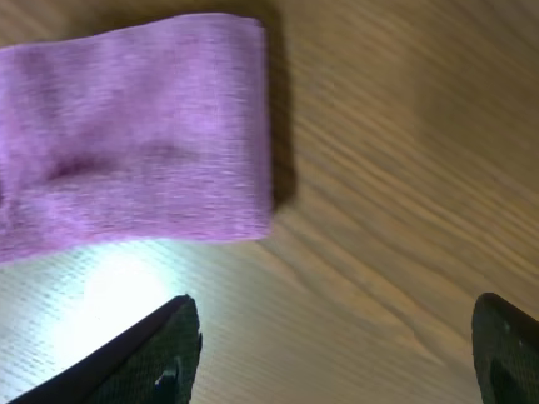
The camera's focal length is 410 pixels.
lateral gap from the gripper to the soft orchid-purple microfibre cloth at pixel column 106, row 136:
left by 11.3 cm
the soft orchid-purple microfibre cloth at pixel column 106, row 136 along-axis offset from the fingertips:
12.0 cm
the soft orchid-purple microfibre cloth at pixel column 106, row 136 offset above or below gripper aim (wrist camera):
up by 0.5 cm
